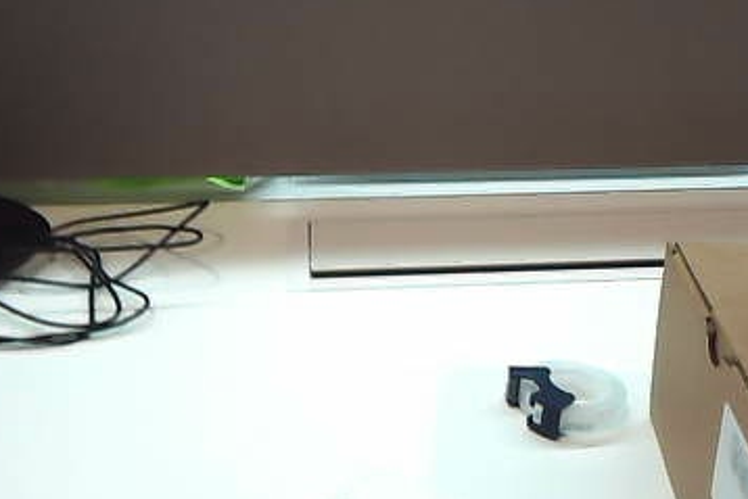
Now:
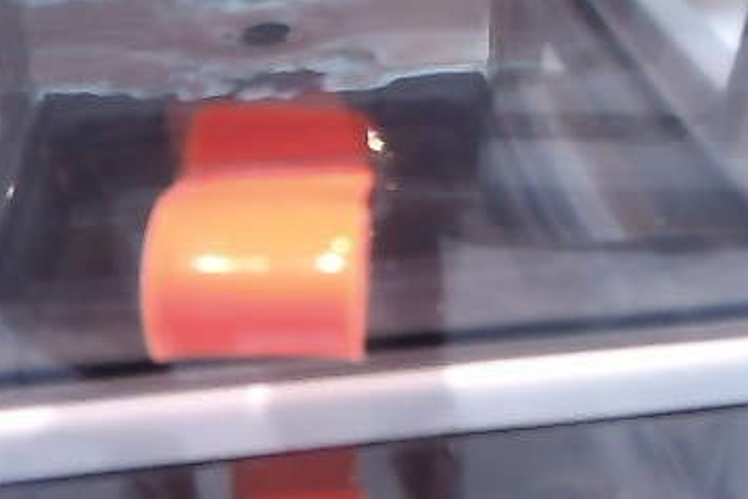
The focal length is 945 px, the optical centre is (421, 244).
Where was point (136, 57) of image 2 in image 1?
out of view
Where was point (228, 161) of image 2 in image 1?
out of view
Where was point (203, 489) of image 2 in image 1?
out of view
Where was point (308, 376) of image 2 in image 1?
out of view
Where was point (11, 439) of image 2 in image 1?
out of view
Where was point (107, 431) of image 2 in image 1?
out of view
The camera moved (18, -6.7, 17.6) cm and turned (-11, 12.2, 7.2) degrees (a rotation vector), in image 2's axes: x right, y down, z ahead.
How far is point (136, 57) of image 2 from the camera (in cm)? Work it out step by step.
In image 1: out of view, so can't triangulate
Depth ≈ 8.8 cm
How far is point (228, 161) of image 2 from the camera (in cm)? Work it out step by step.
In image 1: out of view, so can't triangulate
Depth ≈ 8.8 cm
